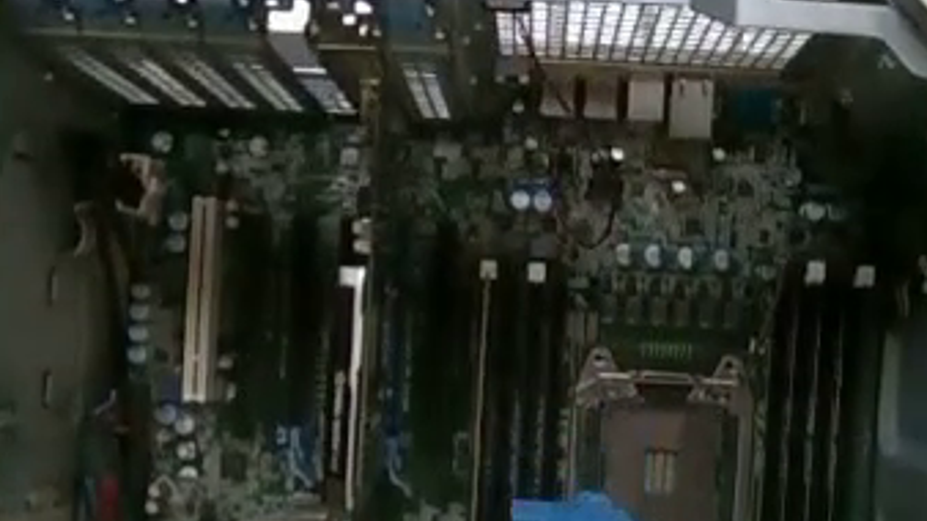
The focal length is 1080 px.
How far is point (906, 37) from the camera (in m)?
0.32
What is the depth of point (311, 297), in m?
0.46
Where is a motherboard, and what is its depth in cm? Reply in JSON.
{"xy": [722, 278], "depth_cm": 45.8}
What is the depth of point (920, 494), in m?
0.41
